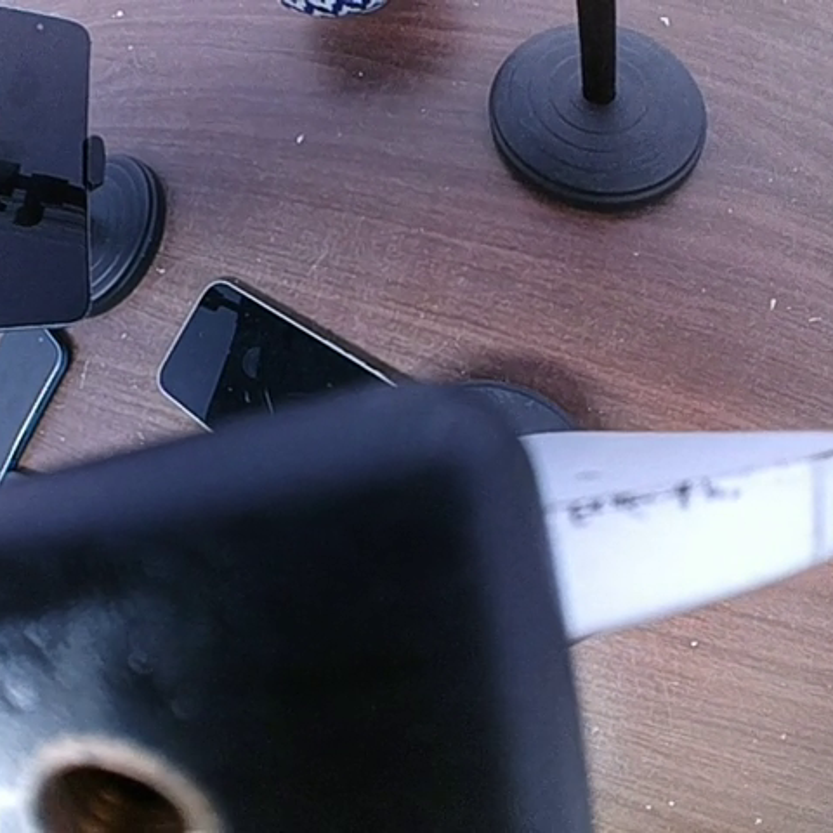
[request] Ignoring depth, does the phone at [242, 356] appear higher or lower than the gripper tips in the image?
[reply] higher
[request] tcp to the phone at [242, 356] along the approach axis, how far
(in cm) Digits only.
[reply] 22.6
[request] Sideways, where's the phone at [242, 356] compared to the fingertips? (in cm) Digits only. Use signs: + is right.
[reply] -6.2
